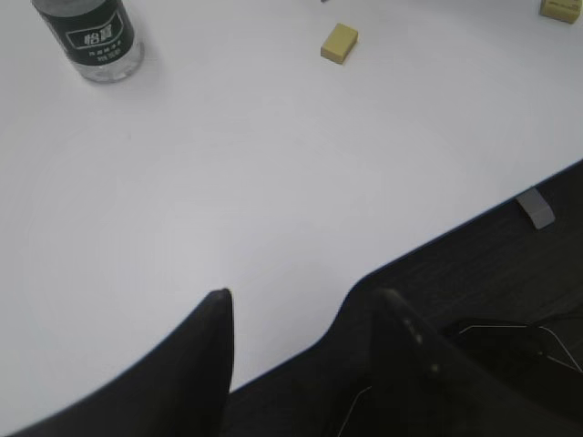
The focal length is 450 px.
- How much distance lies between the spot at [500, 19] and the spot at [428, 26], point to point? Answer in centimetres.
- approx 6.7 cm
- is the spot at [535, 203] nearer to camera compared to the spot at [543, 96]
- No.
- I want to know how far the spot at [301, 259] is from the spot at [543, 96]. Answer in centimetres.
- ~24.9 cm
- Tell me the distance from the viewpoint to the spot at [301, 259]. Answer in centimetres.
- That's 32.0 cm.
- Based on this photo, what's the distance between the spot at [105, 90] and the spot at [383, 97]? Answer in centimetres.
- 23.1 cm or so.
